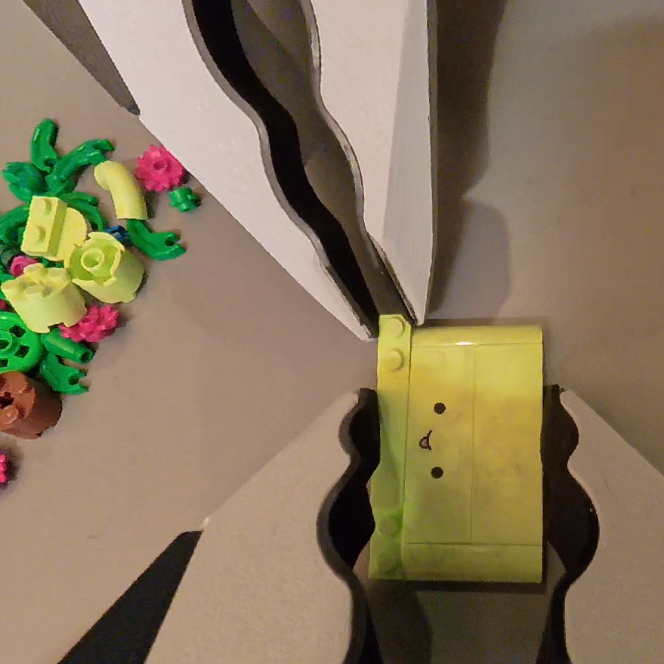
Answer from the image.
Tell me how far into the scene the lime brick block near 470,446 sits, measured from the camera. Roughly is fine.
14 cm
If you measured from the camera, how much farther would the spot at 35,579 be than the spot at 385,627? Roughly is fine.
3 cm
How far off is the spot at 138,490 from whoever took this picture? Roughly is fine.
17 cm
I want to know how far the spot at 647,209 is from the camera. Roughly is fine.
16 cm
